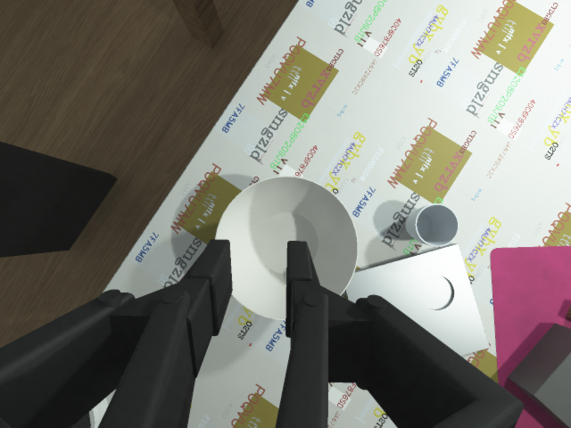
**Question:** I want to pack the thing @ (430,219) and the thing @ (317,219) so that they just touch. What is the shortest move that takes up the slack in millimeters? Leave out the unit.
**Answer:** 79

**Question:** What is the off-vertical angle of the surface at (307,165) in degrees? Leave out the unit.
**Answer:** 90

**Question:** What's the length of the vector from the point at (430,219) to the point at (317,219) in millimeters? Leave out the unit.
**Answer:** 147

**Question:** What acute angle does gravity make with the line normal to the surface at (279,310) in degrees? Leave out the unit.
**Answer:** 73

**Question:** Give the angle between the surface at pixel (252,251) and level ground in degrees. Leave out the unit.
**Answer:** 56

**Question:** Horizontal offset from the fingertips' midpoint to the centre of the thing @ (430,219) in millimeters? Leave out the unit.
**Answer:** 178

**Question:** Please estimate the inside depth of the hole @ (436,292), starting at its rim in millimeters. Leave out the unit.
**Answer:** 4

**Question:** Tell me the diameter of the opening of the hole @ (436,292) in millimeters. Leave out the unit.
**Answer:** 44

